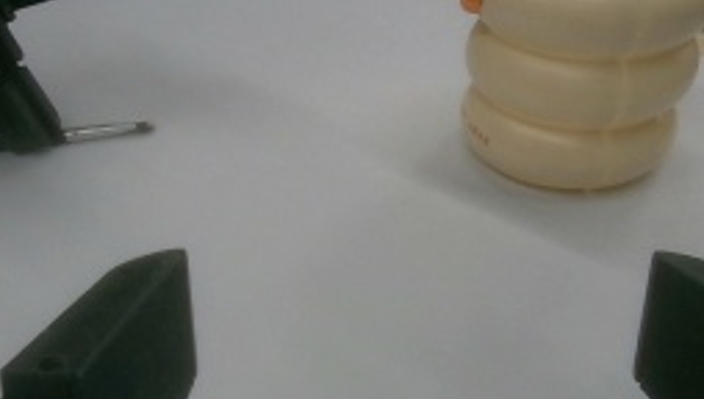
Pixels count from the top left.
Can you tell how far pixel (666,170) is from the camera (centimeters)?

30.1 centimeters.

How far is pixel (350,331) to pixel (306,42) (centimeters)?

26.6 centimeters.

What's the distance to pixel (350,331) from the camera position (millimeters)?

229 millimeters.

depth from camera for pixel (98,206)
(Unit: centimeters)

29.9 centimeters.

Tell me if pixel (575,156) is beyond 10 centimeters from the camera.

Yes.

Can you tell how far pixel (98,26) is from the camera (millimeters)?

479 millimeters.

